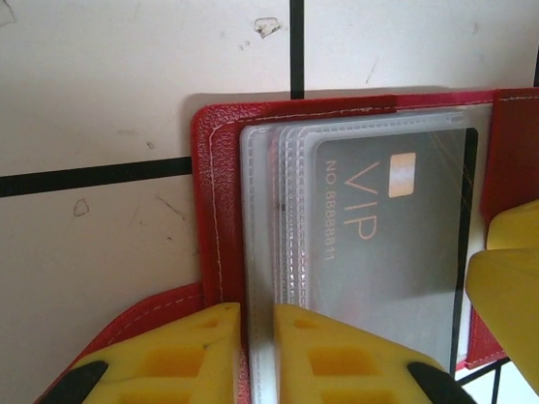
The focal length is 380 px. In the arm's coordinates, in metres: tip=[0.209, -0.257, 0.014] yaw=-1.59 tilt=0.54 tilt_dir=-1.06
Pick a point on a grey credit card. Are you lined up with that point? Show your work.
Grey credit card: at (386, 209)
Where the gripper would land: (254, 319)
Gap right in the picture: about 0.036 m
Gap up in the picture: about 0.025 m
Picture right, in the arm's axes = (cos(yaw), sin(yaw)) = (cos(-1.59), sin(-1.59)) = (-0.019, -1.000)
Picture up, in the arm's axes = (-sin(yaw), cos(yaw)) = (1.000, -0.019)
Move = gap right * picture right + gap up * picture up = 0.036 * (-0.019, -1.000) + 0.025 * (1.000, -0.019) = (0.024, -0.036) m
Goal = tip + move = (0.209, -0.257) + (0.024, -0.036) = (0.233, -0.293) m
Length of the move = sqrt(0.024^2 + (-0.036)^2) = 0.043 m
Lined up (within 0.02 m)? 0.043 >= 0.02, so no
